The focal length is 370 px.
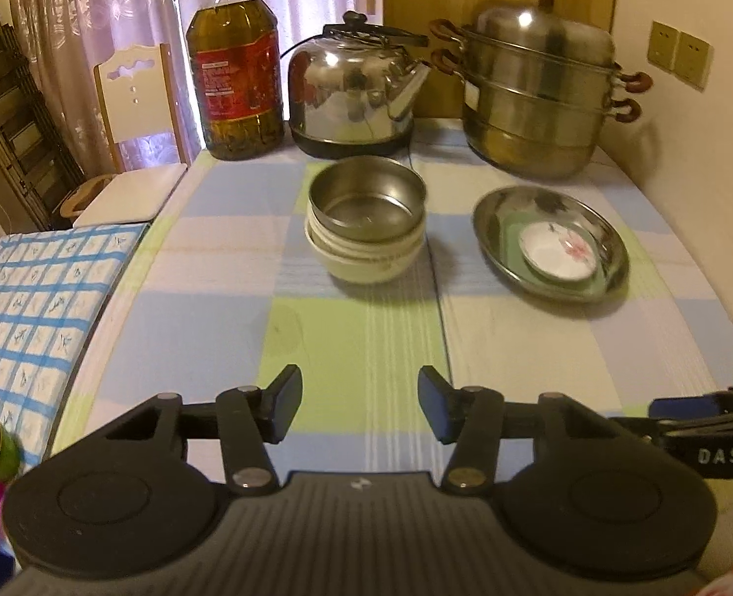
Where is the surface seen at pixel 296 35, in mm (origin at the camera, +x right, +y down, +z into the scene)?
(-293, -1098, 1231)

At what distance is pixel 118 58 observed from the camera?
95.9 cm

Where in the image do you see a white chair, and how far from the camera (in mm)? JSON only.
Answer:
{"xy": [129, 120], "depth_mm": 1140}

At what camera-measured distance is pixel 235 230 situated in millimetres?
462

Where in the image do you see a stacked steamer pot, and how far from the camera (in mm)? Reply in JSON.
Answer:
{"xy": [537, 100], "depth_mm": 444}

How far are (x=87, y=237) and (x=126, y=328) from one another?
0.849 meters

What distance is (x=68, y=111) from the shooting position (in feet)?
4.283

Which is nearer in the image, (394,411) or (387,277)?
(394,411)

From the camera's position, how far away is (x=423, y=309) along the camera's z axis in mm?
378

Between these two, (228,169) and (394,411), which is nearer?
(394,411)

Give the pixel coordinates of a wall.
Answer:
(704,135)

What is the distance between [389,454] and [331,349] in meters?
0.115

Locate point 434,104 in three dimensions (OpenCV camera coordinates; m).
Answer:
(0.145, -0.403, 0.684)

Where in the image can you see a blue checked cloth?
(41, 287)

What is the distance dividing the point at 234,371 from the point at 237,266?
145mm

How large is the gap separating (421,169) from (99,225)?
1.028 metres

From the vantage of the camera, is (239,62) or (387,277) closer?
(387,277)

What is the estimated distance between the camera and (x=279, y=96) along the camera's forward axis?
1.835ft

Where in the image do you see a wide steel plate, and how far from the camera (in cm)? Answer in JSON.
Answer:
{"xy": [497, 236], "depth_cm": 42.7}

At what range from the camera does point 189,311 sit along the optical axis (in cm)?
37.0

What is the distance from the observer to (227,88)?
482 millimetres

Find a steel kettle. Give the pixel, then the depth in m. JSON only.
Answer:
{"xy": [355, 91], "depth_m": 0.503}

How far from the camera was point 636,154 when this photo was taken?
552 mm
